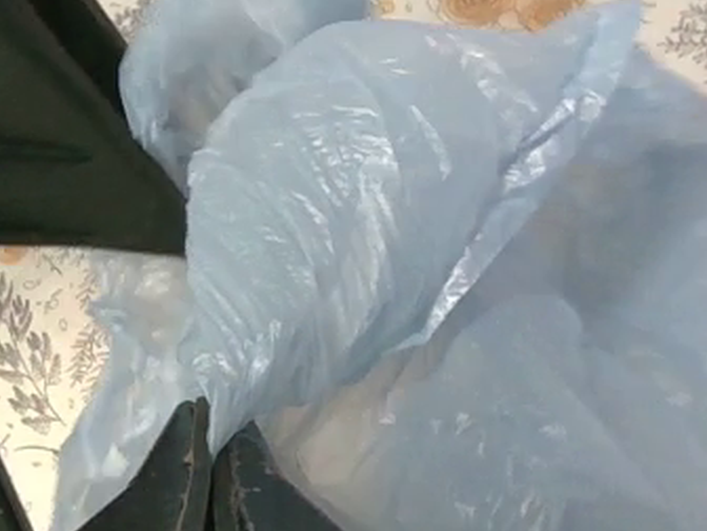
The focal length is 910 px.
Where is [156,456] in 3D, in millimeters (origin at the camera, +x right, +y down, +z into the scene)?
(-25, 24, 112)

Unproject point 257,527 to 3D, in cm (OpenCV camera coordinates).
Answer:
(-1.0, 2.6, 8.9)

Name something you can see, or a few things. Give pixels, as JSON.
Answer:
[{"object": "bag", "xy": [497, 279]}]

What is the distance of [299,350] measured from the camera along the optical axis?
0.453 ft

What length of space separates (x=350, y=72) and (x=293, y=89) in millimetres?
10

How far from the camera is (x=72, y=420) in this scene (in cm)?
42.6

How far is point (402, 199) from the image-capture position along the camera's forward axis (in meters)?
0.146

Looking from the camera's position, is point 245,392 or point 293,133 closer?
point 245,392

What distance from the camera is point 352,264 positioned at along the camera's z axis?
14.3 cm

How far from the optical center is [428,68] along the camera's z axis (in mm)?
158

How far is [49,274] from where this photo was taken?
0.478 metres

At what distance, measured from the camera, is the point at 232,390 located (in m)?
0.133

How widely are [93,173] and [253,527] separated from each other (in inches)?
5.61

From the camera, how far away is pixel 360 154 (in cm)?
15.0

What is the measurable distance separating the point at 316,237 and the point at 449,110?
3.1cm
